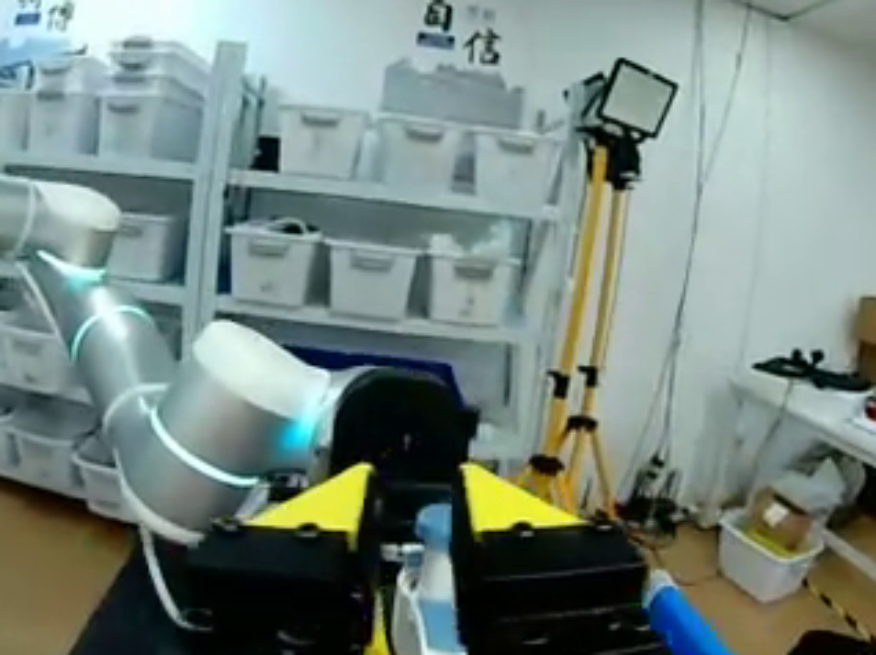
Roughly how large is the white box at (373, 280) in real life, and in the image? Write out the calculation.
Real size ~ 24.8 cm
Endpoints: (330, 275), (410, 285)
Size in the image = sqrt((410 - 330)**2 + (285 - 275)**2) = 81 px
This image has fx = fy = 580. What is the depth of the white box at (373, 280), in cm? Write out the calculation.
Distance from the camera = focal length * real size / size in the image = 580 * 24.8 / 81 = 177.6 cm
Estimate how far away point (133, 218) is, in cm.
181.5
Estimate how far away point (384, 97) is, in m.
2.35
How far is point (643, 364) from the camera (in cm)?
251.2
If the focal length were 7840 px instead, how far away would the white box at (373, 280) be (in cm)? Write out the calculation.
Distance from the camera = focal length * real size / size in the image = 7840 * 24.8 / 81 = 2400.4 cm
